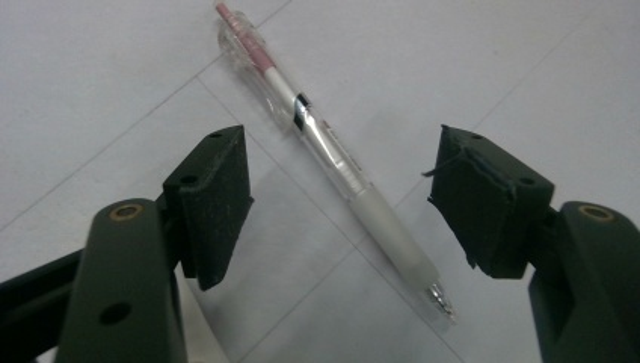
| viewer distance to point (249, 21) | 13.5 centimeters |
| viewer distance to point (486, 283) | 11.8 centimeters |
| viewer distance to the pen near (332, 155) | 12.3 centimeters |
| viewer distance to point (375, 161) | 12.5 centimeters |
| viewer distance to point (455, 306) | 11.7 centimeters |
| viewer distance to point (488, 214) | 8.0 centimeters |
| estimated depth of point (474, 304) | 11.7 centimeters |
